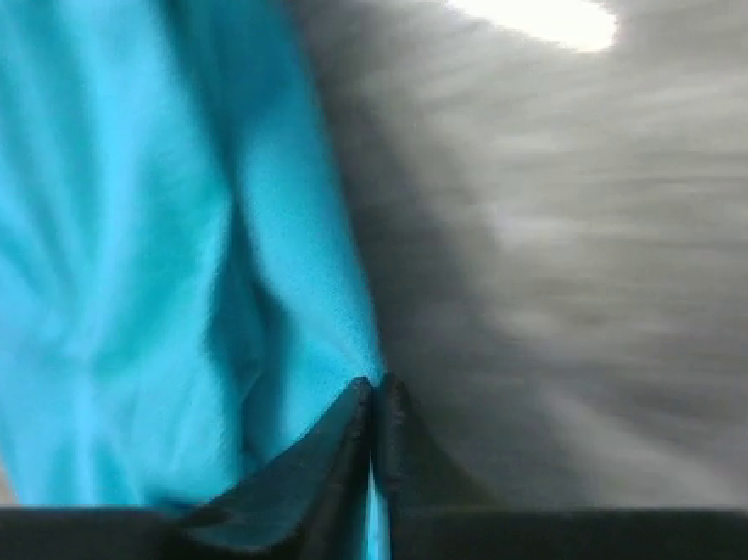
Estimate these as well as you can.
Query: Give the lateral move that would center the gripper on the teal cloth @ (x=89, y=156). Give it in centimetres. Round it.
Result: left by 9 centimetres
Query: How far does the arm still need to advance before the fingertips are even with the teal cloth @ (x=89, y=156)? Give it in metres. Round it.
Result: 0.08 metres
